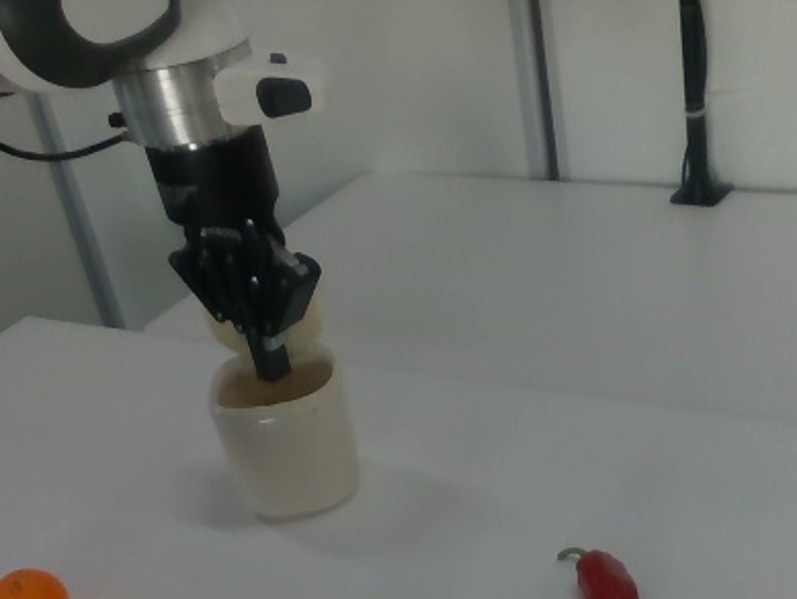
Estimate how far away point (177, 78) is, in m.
0.739
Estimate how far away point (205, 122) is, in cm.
75.5
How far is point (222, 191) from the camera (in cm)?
78.3
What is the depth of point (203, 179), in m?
0.778
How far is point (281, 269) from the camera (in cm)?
81.6
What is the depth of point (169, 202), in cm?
79.6
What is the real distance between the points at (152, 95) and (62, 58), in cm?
9.0
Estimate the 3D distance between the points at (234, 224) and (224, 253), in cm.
2.3
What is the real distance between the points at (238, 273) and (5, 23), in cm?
22.4
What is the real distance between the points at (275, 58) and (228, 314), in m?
0.184
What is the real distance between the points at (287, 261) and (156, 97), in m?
0.128
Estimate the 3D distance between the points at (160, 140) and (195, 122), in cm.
2.6
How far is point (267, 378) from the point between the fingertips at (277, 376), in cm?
1.2
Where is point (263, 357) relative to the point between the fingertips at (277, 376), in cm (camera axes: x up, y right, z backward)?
1.2, -0.6, 2.1
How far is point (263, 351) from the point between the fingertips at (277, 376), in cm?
2.9
